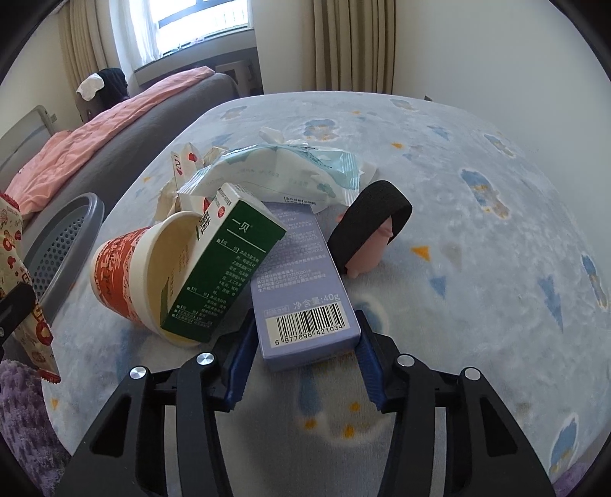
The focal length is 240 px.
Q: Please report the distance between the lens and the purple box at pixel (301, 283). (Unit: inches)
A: It's roughly 4.4 inches from the lens.
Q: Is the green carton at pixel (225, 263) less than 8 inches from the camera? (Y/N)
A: Y
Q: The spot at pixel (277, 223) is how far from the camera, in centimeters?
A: The depth is 10.8 centimeters.
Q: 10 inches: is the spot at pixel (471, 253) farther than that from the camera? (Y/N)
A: N
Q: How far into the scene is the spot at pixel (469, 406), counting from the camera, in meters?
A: 0.048 meters from the camera.
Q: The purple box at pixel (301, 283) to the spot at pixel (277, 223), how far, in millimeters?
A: That's roughly 30 millimeters.
